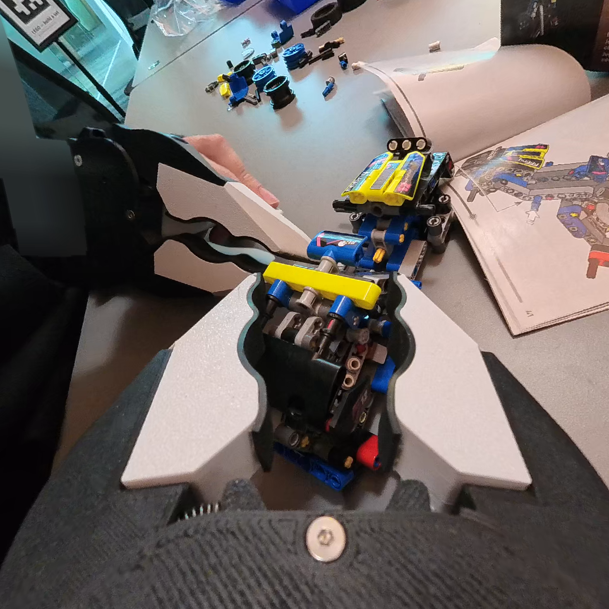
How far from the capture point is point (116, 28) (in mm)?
4742

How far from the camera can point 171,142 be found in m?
0.176

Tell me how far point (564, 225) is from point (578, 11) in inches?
5.71

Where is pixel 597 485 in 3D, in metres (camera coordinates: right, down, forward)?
(0.053, 0.033, 0.057)

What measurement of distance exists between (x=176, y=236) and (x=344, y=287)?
0.380ft

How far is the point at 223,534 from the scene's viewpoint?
0.166ft

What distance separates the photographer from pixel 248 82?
46.9cm

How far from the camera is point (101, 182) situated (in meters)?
0.195

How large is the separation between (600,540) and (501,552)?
0.062ft

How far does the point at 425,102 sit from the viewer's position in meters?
0.208

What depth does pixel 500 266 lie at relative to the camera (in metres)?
0.164

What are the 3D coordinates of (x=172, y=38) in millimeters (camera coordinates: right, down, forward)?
(-335, -683, 886)

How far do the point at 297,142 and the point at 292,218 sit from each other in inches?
4.24

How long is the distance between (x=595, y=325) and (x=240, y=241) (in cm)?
21.8

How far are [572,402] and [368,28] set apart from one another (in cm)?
46.2

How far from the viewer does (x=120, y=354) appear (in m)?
0.272

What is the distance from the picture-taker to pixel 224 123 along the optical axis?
43.3cm

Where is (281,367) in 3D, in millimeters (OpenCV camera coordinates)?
(-8, 24, 129)
